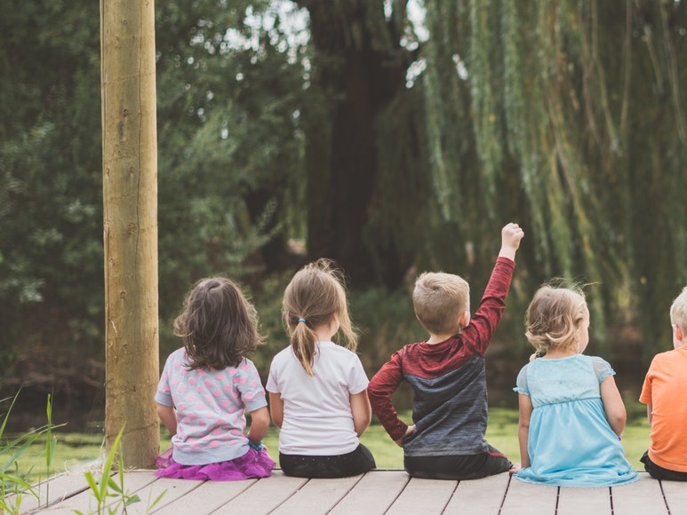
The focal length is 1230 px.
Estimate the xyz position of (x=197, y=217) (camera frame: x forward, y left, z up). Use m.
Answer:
(8.29, 0.95, 0.27)

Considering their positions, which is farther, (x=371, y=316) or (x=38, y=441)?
(x=371, y=316)

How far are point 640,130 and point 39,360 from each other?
428 centimetres

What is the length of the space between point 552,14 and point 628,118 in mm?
948

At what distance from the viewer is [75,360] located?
8594 millimetres

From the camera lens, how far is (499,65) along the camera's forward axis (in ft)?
23.7

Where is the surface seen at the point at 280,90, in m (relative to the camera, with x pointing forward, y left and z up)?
(9.43, 0.47, 1.27)

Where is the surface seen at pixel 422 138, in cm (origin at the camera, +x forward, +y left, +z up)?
(915, -59, 89)

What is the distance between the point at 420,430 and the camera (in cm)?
375

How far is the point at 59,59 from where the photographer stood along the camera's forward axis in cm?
859

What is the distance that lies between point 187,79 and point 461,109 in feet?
6.50

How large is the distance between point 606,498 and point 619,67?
4.49m

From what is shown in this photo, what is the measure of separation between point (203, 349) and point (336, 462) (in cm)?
53

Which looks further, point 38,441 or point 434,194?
point 434,194

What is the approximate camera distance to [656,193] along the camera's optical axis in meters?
7.47

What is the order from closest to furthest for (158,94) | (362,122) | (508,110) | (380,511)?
(380,511) < (508,110) < (158,94) < (362,122)

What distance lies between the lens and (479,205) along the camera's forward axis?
827cm

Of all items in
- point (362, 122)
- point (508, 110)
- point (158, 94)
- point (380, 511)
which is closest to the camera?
point (380, 511)

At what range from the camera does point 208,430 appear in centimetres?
386

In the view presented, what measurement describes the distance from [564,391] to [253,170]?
18.5 feet

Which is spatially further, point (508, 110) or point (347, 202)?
point (347, 202)

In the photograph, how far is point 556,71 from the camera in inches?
272

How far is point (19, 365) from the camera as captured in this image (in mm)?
8576
